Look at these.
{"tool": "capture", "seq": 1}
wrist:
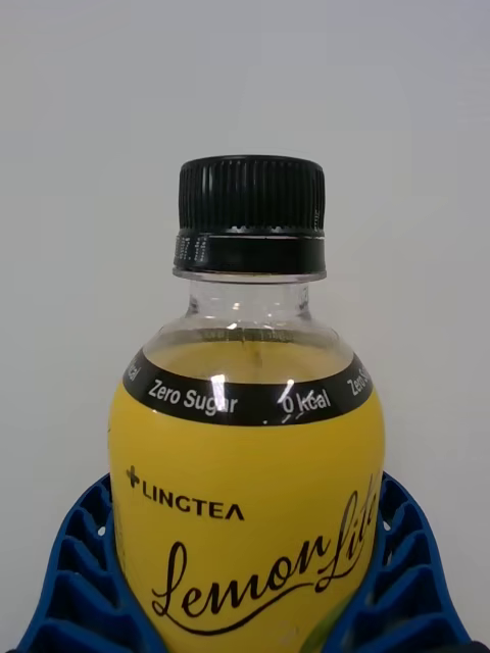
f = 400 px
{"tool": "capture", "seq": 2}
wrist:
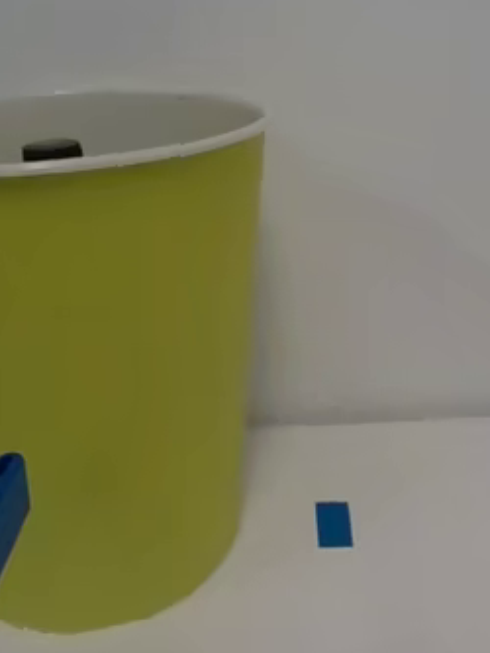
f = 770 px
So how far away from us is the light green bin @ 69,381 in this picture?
31.8 cm
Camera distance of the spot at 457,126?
44.8 cm
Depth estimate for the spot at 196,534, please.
39.0 cm
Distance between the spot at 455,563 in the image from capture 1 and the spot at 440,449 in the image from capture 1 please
5.5 cm
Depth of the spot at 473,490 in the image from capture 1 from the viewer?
17.3 cm
